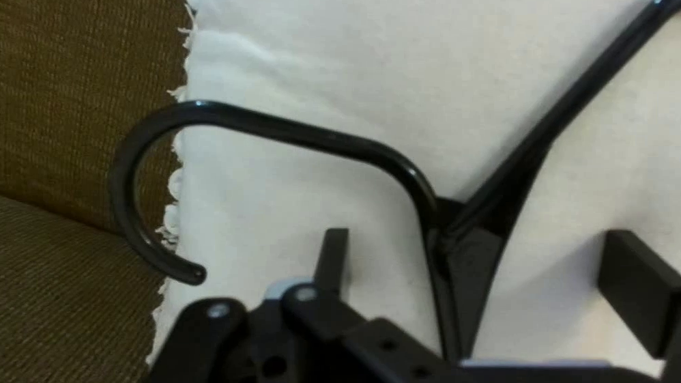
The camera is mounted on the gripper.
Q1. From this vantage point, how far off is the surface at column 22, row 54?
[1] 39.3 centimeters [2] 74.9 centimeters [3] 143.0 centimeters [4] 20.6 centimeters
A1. 1

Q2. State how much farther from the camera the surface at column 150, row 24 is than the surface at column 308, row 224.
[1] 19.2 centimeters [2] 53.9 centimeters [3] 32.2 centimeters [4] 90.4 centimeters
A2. 1

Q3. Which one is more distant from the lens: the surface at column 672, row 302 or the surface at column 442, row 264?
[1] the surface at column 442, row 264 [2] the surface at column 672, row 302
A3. 1

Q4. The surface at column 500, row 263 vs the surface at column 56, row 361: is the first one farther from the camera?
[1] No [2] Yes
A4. 1

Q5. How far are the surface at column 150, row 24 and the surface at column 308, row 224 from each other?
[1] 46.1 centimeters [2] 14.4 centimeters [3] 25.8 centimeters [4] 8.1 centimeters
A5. 3

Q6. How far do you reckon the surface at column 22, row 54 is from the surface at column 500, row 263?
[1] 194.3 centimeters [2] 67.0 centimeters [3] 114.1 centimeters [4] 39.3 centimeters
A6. 4

